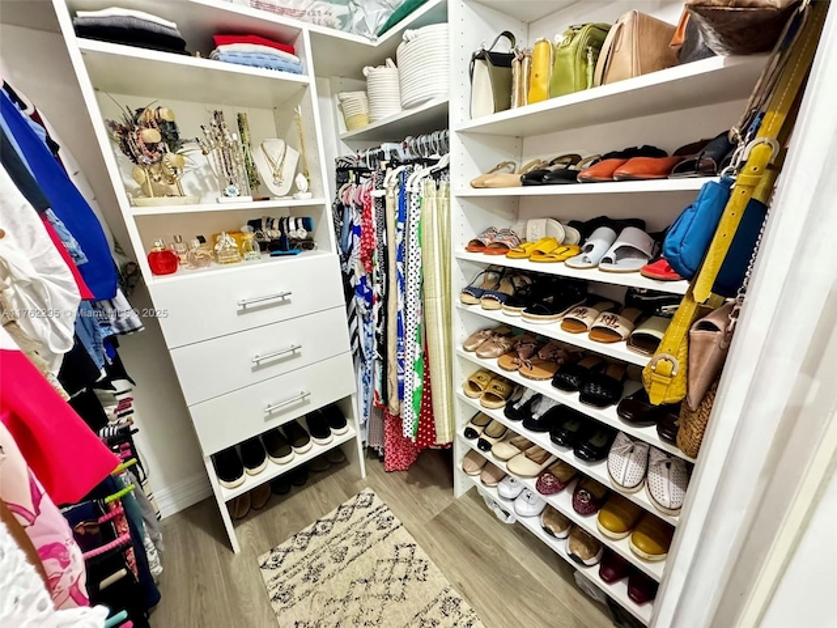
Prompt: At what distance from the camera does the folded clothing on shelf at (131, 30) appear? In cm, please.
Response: The folded clothing on shelf at (131, 30) sits about 110.5 centimetres away.

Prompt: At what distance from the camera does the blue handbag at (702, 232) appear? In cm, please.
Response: The blue handbag at (702, 232) sits about 74.6 centimetres away.

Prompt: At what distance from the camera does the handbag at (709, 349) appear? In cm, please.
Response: The handbag at (709, 349) sits about 77.5 centimetres away.

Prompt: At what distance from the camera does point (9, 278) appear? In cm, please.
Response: Point (9, 278) sits about 75.1 centimetres away.

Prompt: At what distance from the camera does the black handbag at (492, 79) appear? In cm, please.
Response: The black handbag at (492, 79) sits about 125.4 centimetres away.

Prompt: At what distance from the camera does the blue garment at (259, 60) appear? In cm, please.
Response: The blue garment at (259, 60) sits about 127.7 centimetres away.

